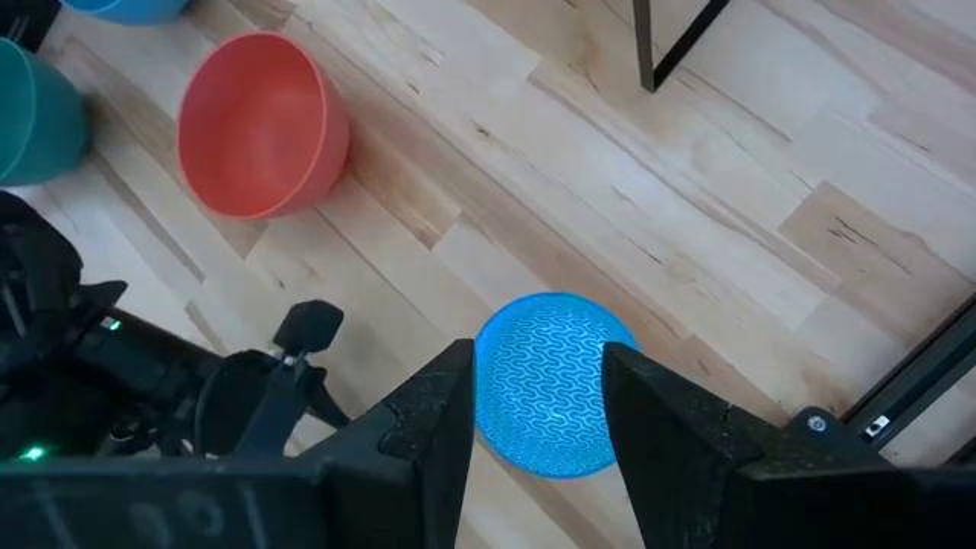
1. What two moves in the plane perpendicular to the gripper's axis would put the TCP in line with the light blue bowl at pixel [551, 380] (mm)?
right by 23 mm / down by 127 mm
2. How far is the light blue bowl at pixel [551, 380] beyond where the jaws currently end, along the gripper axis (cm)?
19.0 cm
